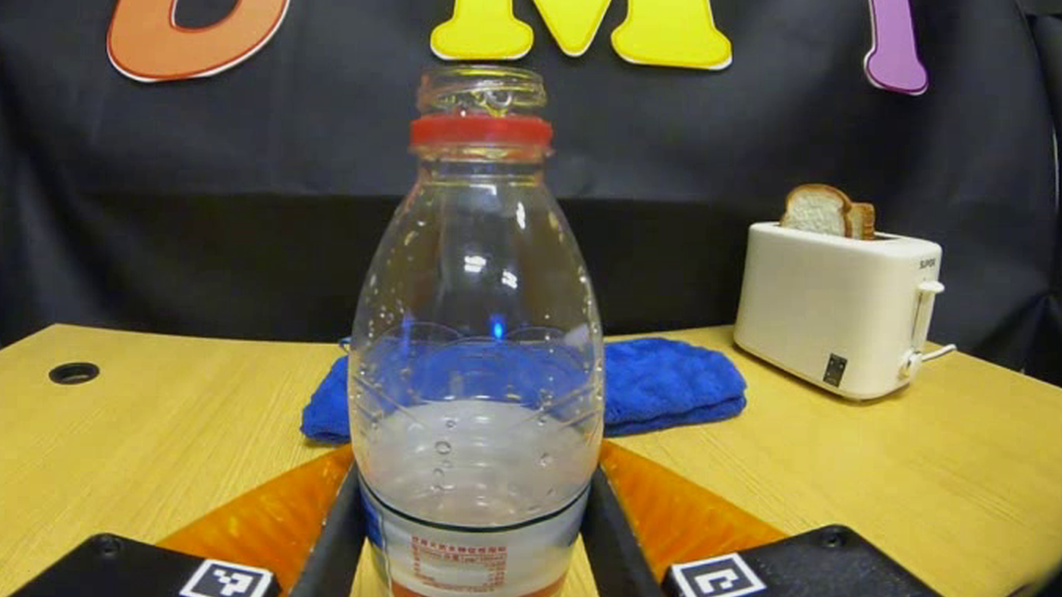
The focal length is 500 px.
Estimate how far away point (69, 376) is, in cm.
34.7
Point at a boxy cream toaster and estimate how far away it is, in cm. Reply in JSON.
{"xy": [834, 289], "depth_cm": 35.2}
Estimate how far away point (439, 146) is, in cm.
10.0
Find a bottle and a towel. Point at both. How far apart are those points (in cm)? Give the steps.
Bottle: pixel (478, 321), depth: about 9.5 cm
Towel: pixel (674, 379), depth: about 34.1 cm
Difference across the image: about 17.8 cm
Depth difference = 34.1 - 9.5 = 24.6 cm
Total distance = sqrt(difference across the image^2 + depth difference^2) = sqrt(17.8^2 + 24.6^2) = 30.4 cm
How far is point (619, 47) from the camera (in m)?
0.484
